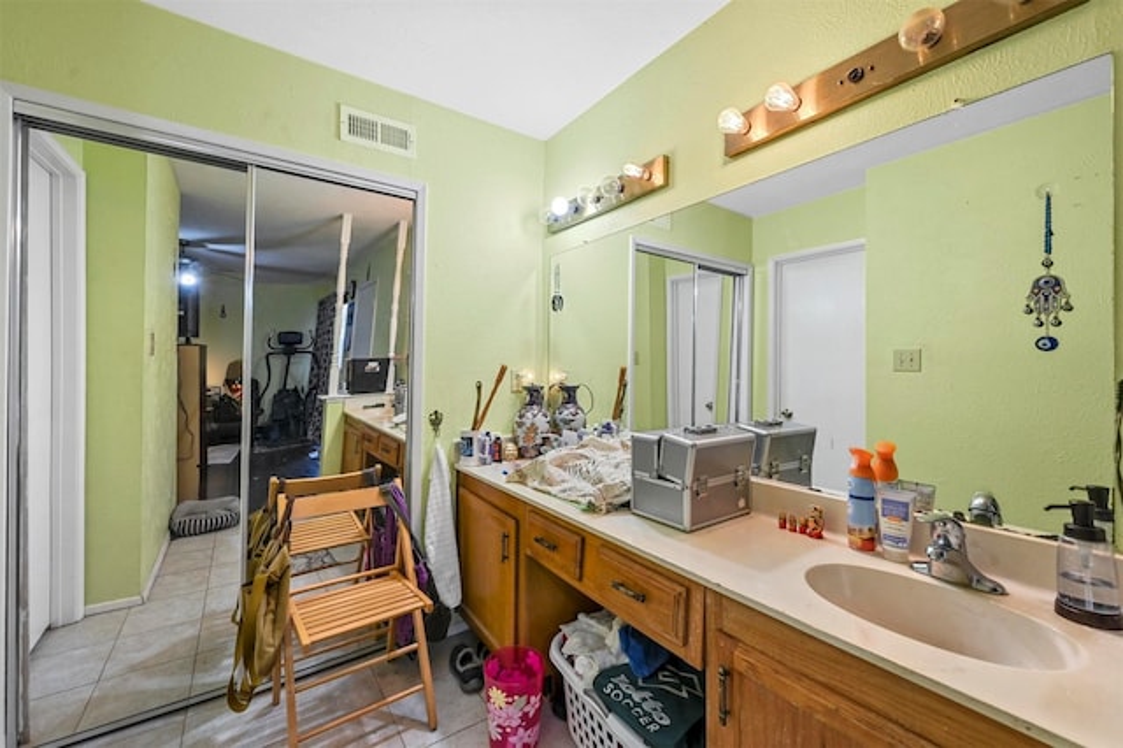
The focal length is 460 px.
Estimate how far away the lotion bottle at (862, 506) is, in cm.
119.8
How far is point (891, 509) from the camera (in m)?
1.144
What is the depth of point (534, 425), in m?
2.344
